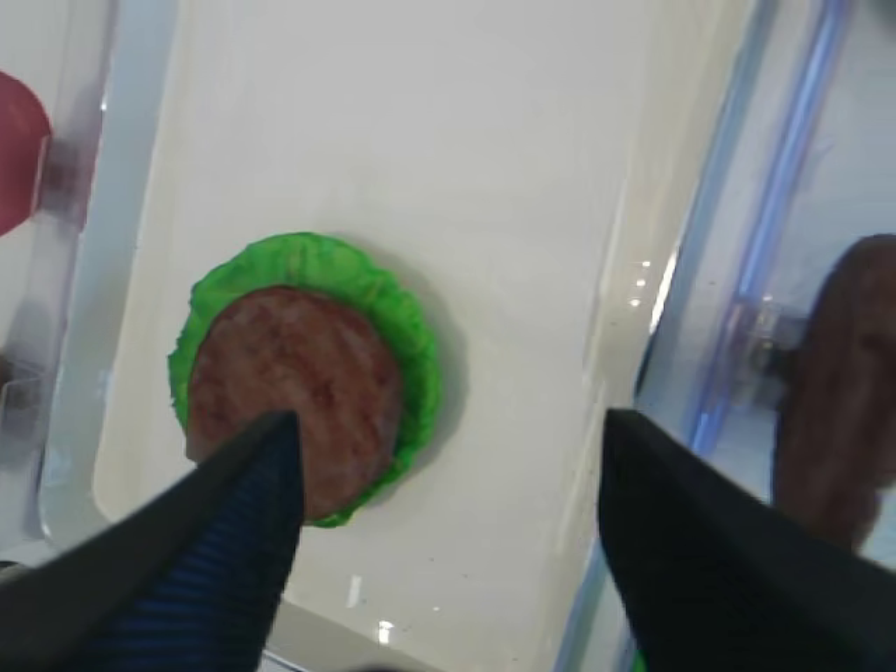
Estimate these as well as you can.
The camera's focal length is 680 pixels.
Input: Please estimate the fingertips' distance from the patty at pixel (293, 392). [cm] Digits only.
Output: 15.0
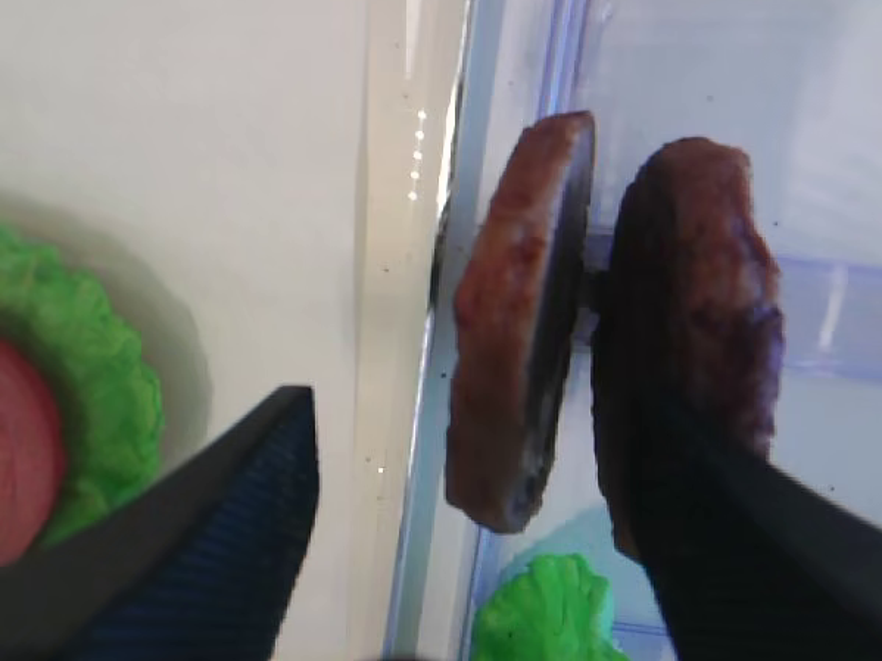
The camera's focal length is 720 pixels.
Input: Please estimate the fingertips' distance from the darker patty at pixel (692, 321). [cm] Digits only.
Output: 4.1
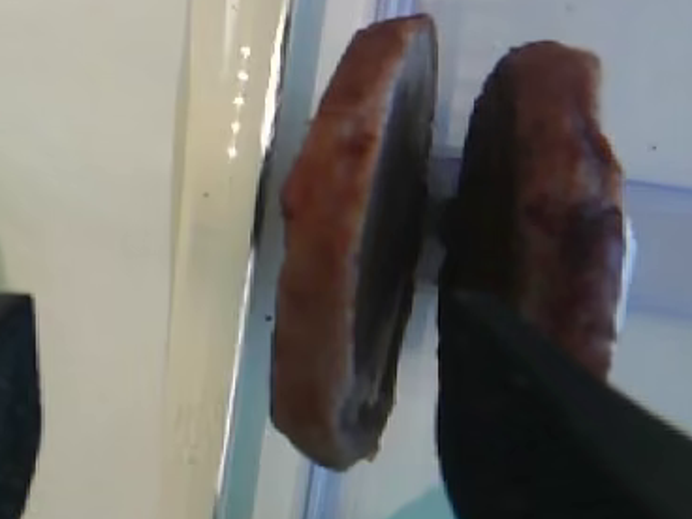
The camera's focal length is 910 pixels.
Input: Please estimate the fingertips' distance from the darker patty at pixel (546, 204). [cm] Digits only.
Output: 5.5
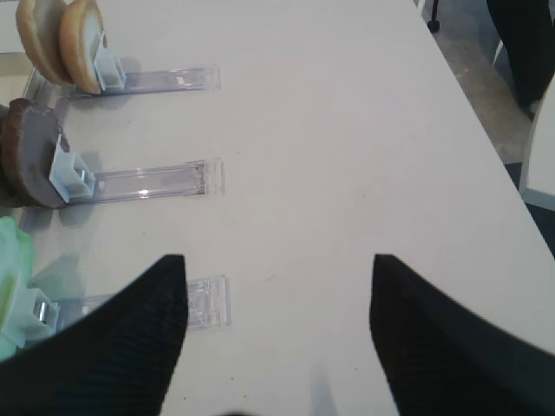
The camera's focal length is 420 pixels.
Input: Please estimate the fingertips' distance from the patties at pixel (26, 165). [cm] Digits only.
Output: 27.8
